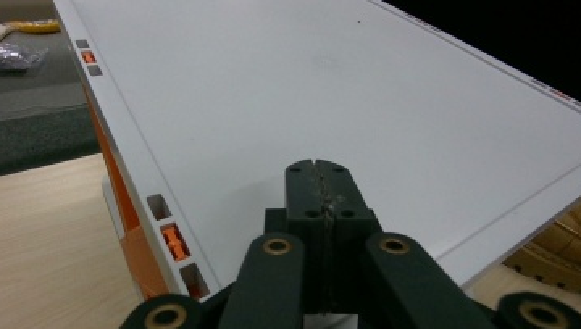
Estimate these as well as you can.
- Of the two, the spot at (x=44, y=291) and the spot at (x=397, y=265), which one is farther back?
= spot at (x=44, y=291)
- What's the distance from my viewpoint to the spot at (x=336, y=39), in cm? Just the number.
= 22.6
- the depth at the spot at (x=105, y=63), in cm? Just the number.
= 15.7
- Tell me the distance between the camera and the spot at (x=60, y=37). (Unit: cm) Just the number.
= 176.2
